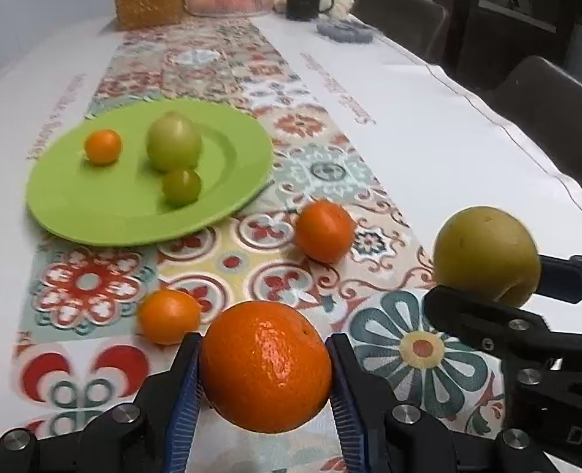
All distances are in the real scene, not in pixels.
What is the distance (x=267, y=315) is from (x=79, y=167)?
287 mm

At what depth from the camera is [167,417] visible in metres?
0.07

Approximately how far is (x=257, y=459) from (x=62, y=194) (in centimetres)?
25.0

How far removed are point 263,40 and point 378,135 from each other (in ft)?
1.29

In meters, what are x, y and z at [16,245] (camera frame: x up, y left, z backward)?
(-0.005, 0.216, -0.241)

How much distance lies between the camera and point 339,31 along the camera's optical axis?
669 mm

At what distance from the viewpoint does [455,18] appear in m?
1.59

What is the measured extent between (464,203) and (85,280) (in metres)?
0.32

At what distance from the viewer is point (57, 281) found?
0.22 meters

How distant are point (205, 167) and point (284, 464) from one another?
24.2 cm

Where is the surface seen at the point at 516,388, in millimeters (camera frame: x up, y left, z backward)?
(-37, -57, -77)

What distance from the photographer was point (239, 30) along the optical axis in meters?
0.70

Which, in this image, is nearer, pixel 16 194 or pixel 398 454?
pixel 398 454

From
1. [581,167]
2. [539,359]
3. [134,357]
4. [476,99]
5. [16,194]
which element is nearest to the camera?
[539,359]

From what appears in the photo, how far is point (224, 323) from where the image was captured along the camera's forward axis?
10.0 cm

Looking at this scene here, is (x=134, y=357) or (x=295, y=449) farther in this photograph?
(x=134, y=357)

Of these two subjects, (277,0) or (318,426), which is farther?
(277,0)

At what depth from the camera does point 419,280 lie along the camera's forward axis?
0.819ft

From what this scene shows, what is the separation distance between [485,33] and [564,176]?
1.80 m

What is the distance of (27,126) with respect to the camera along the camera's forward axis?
0.38 metres

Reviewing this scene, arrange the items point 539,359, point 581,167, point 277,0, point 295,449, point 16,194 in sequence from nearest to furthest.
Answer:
1. point 539,359
2. point 295,449
3. point 16,194
4. point 581,167
5. point 277,0

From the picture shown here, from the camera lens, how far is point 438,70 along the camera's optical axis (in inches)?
23.81

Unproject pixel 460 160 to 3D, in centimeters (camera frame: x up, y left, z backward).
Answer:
(8.4, -18.7, -37.8)
